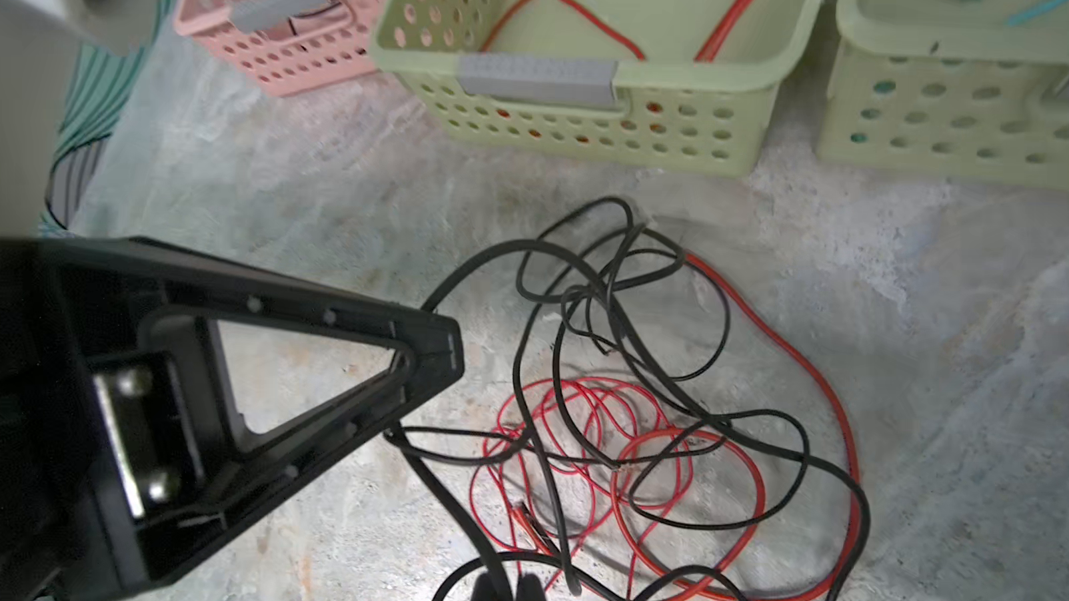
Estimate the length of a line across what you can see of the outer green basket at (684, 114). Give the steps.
Physical size ~ 19.3 cm
Opposite edges: (377, 62), (796, 62)
Size in the image = 796 - 377 = 419 px
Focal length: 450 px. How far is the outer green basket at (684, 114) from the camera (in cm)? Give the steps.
Depth = focal length * physical size / size in the image = 450 * 19.3 / 419 = 20.7 cm
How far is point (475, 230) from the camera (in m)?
0.29
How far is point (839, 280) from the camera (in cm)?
20.9
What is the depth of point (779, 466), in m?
0.20
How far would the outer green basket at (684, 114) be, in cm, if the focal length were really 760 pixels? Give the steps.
Depth = focal length * physical size / size in the image = 760 * 19.3 / 419 = 35.0 cm
